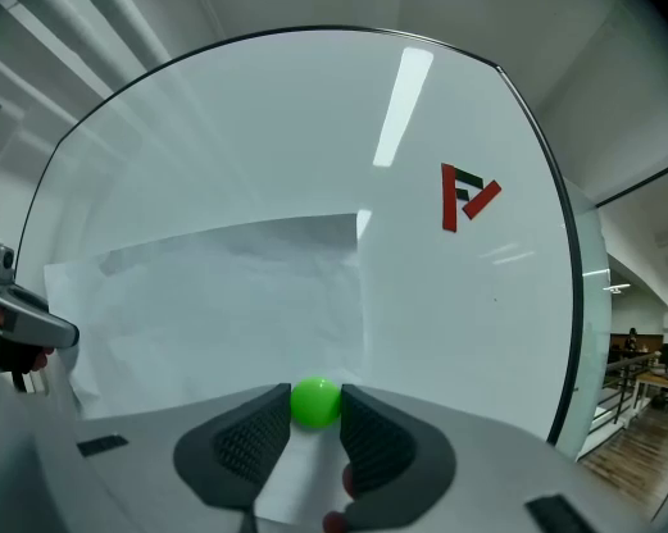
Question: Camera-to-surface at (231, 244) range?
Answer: 0.118 metres

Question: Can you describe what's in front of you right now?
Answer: I'm facing a glossy white board with a dark edge, with a large sheet of white paper on its left side and some red and dark strips on its right. A bright green ball is between my dark gripper fingers. Off to the right, I can see a railing and a wooden floor in the background.

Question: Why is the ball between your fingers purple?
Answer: It's not purple; it's bright green.

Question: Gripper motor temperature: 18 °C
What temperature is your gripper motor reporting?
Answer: My gripper motor is reporting 18 °C.

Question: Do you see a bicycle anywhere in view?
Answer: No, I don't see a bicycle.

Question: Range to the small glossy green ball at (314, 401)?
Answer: 0.101 metres

